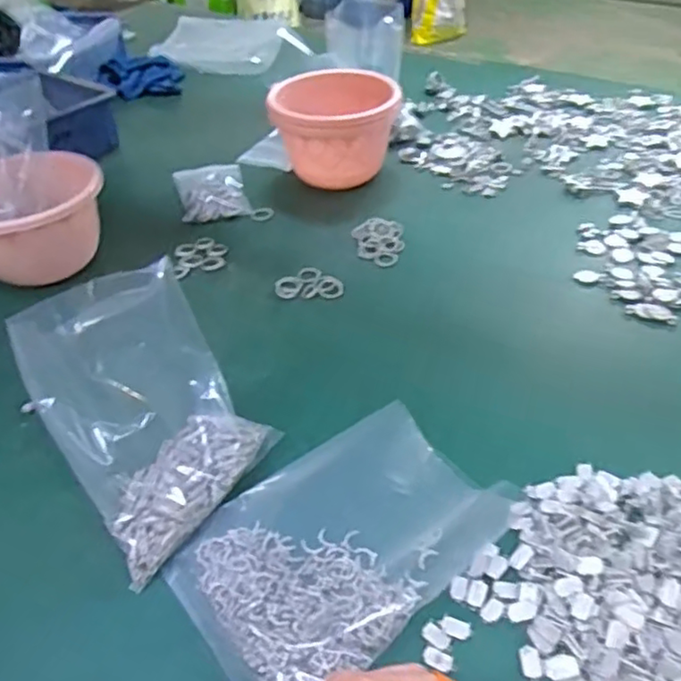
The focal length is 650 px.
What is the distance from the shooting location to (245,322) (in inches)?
22.86

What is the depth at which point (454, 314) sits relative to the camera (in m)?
0.595

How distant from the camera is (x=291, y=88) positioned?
724 mm

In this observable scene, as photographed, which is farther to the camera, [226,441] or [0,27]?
[0,27]

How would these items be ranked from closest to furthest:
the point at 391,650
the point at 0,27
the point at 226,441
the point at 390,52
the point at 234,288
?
the point at 391,650
the point at 226,441
the point at 234,288
the point at 390,52
the point at 0,27

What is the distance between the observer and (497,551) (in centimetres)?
39.5

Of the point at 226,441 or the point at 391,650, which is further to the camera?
the point at 226,441

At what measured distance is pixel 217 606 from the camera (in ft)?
1.213

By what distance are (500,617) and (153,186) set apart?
0.684 metres

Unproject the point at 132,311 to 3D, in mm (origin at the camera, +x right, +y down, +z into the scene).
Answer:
(-129, -18, 400)

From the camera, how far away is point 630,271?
608 mm

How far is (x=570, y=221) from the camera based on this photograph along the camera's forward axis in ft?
2.243

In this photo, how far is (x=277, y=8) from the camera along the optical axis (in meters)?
2.394

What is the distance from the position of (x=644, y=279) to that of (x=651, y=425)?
6.58 inches

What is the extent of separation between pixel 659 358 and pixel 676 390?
0.111ft

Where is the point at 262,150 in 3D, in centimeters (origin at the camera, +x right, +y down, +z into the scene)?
(-10.2, -24.7, 84.0)

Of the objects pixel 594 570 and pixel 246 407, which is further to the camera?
pixel 246 407

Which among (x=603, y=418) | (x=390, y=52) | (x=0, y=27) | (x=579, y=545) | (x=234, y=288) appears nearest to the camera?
(x=579, y=545)

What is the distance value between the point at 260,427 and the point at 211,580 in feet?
0.384

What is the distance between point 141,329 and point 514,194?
48.9 cm

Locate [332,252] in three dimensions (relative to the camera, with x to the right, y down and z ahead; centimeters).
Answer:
(-0.9, -8.9, 65.7)

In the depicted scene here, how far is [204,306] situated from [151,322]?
0.180m

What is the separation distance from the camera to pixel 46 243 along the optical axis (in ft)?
1.933
